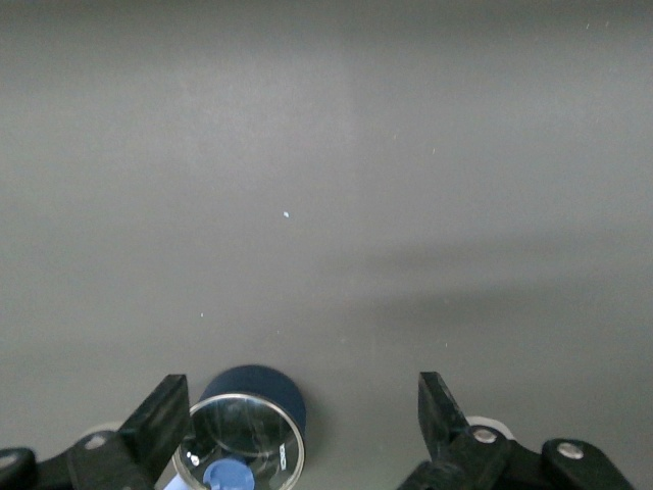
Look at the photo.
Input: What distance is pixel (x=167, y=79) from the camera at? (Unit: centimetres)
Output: The camera is 49.3 cm from pixel (x=167, y=79).
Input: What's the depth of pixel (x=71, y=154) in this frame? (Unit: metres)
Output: I'd estimate 0.514 m.
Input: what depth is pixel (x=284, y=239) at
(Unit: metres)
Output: Looks like 0.534 m.
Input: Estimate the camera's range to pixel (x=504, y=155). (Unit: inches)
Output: Pixel (x=504, y=155) sits about 20.0 in away.
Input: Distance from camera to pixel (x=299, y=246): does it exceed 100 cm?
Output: no
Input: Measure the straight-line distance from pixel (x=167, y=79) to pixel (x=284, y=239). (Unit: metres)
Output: Best guess: 0.249 m.
